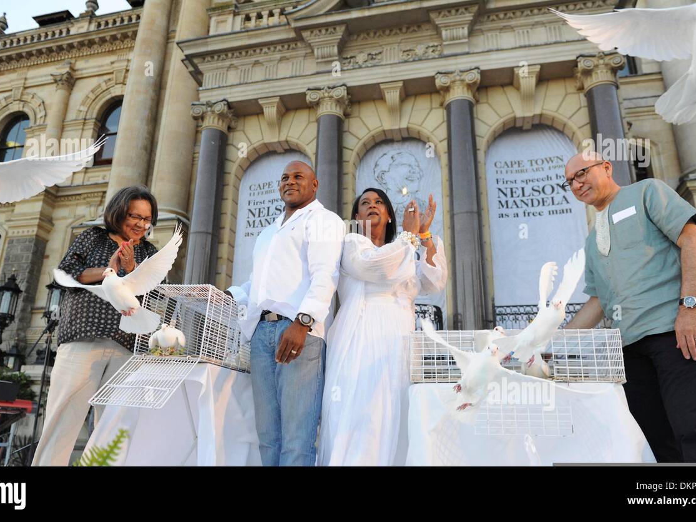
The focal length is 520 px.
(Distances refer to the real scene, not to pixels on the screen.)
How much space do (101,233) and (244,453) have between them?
1.69m

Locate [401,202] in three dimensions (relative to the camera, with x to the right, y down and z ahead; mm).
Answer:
(1105, -1204, 10737)

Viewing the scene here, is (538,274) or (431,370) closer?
(431,370)

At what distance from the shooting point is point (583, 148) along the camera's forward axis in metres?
9.90

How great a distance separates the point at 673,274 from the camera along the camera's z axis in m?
2.99

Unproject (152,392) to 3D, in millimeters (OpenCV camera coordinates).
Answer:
(-1028, 691, 2707)

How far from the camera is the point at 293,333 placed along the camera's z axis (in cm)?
273

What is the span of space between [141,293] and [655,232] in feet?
9.78

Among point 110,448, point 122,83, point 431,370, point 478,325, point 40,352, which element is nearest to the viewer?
point 110,448

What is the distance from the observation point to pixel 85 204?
58.0ft

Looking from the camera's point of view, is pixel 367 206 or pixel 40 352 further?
pixel 40 352

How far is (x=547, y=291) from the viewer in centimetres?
253

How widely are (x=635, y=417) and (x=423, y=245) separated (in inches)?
62.8

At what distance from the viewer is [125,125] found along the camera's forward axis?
47.9ft

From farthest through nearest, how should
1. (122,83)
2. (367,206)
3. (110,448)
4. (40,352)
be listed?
(122,83) > (40,352) > (367,206) > (110,448)

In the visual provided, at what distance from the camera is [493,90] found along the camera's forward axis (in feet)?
35.7

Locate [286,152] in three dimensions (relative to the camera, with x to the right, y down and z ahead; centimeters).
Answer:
(-141, -251, 1193)

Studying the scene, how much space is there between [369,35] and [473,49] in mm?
2285

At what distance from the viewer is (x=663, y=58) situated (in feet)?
12.7

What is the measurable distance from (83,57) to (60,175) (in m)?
19.8

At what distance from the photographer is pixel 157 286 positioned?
129 inches

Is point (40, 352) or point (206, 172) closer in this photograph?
point (206, 172)

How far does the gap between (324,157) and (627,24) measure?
23.5ft
